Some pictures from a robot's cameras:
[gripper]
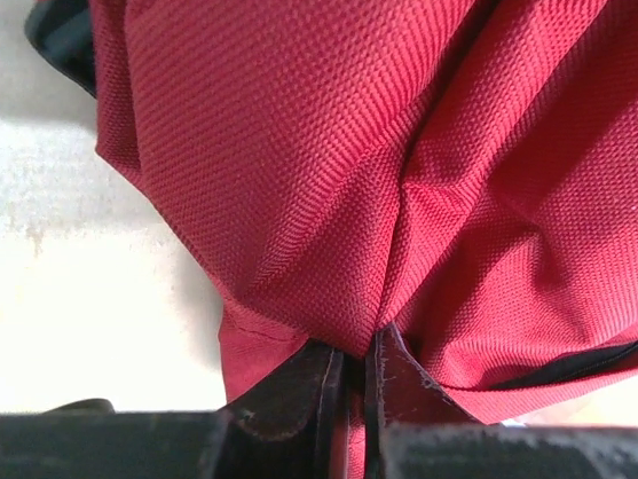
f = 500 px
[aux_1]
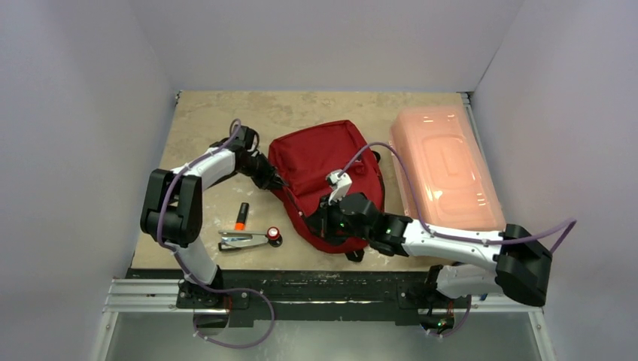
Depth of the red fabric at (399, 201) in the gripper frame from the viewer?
around 104 mm
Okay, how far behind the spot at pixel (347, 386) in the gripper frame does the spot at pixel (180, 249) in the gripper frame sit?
around 82 mm
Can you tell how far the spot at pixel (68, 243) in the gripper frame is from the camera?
around 151 mm
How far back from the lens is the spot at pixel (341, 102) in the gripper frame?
around 83 mm
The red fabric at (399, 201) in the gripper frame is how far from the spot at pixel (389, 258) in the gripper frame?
around 14 mm
